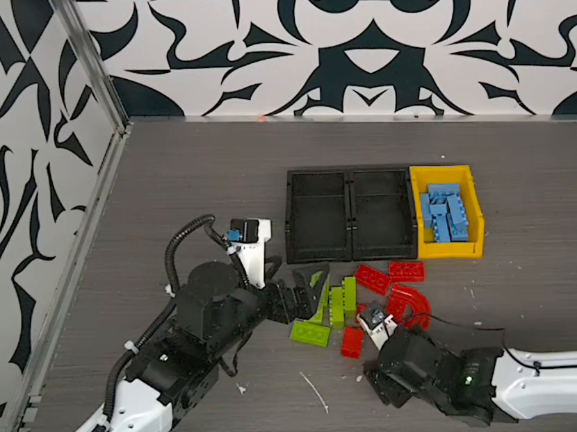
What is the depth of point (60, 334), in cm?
92.7
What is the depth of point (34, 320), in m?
0.946
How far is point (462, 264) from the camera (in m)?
1.006
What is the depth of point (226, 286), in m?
0.598
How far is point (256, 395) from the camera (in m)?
0.850
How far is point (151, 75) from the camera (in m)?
1.179
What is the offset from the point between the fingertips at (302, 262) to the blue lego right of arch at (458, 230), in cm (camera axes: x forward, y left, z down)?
23.5, -28.3, -2.4
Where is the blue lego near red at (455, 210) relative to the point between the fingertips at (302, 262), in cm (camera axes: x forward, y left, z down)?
22.6, -27.6, -6.2
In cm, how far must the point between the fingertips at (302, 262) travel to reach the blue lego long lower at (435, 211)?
34.4
